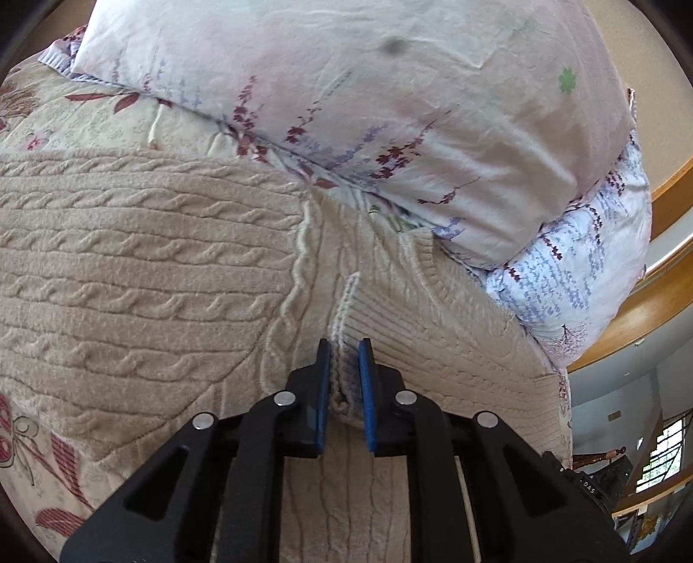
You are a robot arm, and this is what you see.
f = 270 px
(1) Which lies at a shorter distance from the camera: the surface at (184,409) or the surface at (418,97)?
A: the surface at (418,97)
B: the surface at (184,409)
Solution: B
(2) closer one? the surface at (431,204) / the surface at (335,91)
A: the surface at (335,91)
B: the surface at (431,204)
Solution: A
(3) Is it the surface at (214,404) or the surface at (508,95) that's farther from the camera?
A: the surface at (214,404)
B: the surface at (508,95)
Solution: B
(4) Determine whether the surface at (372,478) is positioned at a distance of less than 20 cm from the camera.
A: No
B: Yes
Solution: B
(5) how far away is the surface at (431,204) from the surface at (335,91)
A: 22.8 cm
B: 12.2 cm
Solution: B
